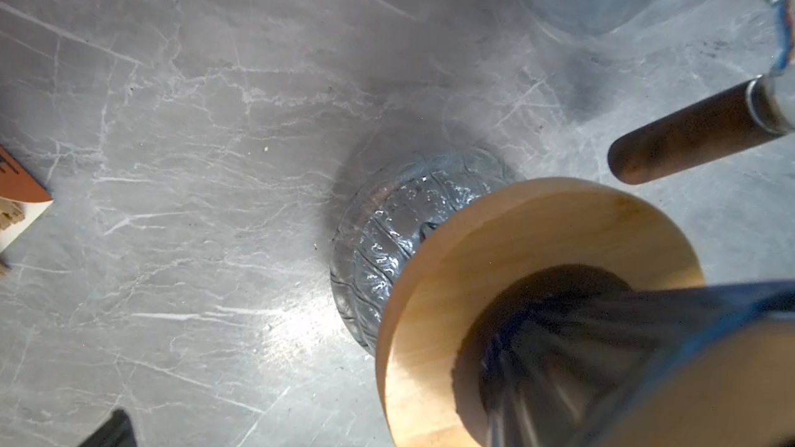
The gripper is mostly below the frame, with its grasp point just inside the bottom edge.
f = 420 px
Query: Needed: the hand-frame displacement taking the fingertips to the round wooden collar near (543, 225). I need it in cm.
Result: 5.4 right, 3.2 up, 3.4 forward
